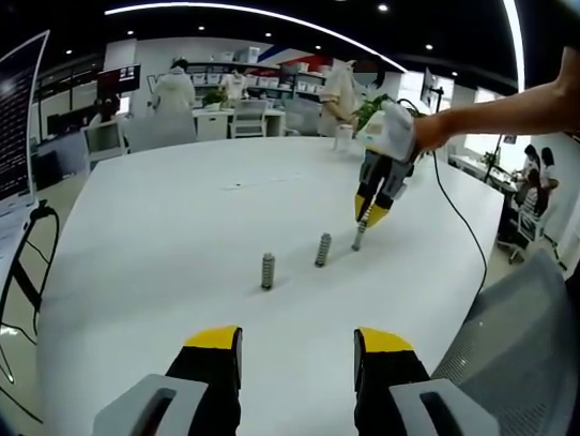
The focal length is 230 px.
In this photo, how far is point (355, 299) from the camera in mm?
300

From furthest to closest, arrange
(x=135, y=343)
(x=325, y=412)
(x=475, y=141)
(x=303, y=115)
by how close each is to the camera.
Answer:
(x=475, y=141) > (x=303, y=115) > (x=135, y=343) > (x=325, y=412)

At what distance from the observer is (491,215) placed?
698 millimetres

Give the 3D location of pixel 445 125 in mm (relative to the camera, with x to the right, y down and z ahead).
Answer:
(243, -150, 275)

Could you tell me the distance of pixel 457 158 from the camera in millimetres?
2676

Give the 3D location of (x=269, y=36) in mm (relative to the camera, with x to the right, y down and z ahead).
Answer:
(-624, -4746, 4525)

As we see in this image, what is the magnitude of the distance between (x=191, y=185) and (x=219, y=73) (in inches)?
216.54

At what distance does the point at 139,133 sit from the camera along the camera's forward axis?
0.98 meters

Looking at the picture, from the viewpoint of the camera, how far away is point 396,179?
0.32 meters

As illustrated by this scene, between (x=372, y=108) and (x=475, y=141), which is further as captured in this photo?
(x=475, y=141)

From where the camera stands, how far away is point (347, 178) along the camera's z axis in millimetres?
755

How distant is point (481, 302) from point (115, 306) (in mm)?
610

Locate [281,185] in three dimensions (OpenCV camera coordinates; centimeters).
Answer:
(-2.3, -8.9, 62.6)

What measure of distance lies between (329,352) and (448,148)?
3.66 meters

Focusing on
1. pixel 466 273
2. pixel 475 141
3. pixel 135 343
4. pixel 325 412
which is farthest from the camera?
pixel 475 141

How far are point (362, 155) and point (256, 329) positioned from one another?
1096mm

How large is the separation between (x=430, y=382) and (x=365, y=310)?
0.25m

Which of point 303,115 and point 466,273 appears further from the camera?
point 303,115

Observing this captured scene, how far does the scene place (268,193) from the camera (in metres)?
0.58

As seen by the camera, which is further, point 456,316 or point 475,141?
point 475,141

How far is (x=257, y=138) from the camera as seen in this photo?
1.19 metres

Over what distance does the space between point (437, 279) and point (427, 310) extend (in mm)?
92

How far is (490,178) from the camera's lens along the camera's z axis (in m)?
2.15
